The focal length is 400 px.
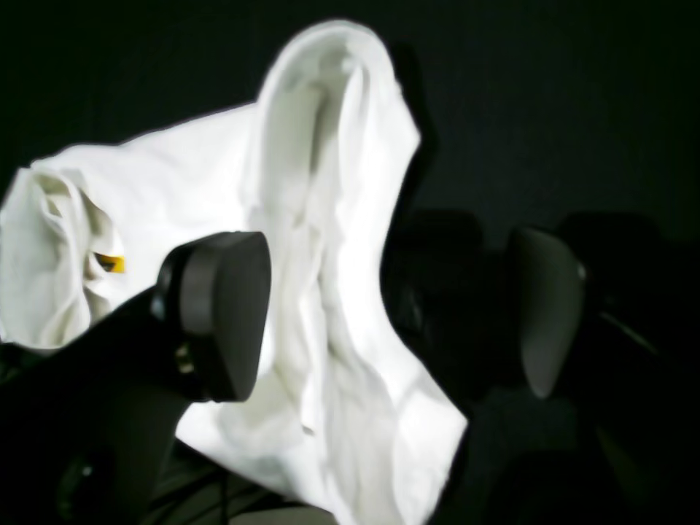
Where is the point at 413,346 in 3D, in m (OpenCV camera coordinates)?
(0.030, 0.039, 0.183)

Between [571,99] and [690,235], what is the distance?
67mm

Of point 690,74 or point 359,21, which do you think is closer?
point 690,74

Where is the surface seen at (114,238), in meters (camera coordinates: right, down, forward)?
(-0.185, -0.019, 0.333)

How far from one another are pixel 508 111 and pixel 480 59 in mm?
29

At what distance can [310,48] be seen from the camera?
17.5 cm

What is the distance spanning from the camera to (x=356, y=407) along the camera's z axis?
18.7 cm

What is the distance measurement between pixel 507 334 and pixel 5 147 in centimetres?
57.7

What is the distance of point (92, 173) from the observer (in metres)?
0.31

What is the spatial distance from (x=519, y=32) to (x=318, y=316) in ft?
0.51

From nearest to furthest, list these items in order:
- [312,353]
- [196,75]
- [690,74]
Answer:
1. [690,74]
2. [312,353]
3. [196,75]

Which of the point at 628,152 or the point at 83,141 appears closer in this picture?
the point at 628,152

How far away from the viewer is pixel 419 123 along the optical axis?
18.7 centimetres

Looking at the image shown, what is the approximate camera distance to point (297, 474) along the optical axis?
20.1 cm

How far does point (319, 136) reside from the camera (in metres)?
0.21

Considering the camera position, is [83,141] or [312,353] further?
[83,141]

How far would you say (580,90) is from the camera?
0.493 feet

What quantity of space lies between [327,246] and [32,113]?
0.43 metres

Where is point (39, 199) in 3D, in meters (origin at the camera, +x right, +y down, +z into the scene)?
(-0.239, -0.049, 0.329)

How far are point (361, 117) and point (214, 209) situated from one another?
11.4cm

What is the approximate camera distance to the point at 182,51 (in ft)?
0.99

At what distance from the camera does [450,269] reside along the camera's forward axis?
0.575 feet

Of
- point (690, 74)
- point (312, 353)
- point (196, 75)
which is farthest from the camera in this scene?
point (196, 75)
